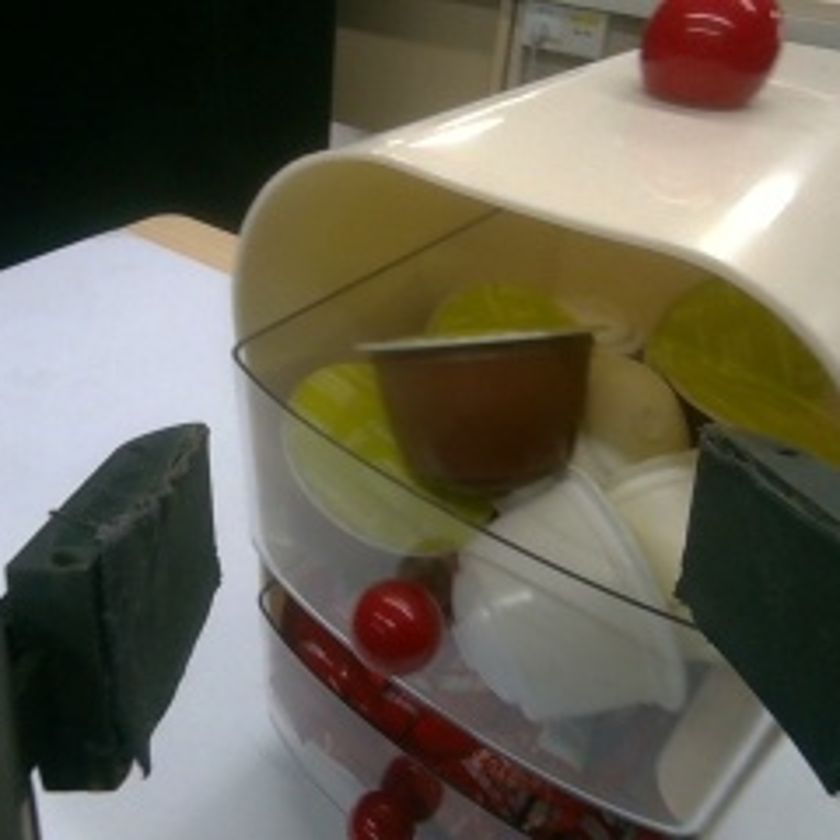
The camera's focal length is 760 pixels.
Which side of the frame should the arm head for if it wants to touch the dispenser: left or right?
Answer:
right
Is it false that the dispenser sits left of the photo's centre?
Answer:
yes
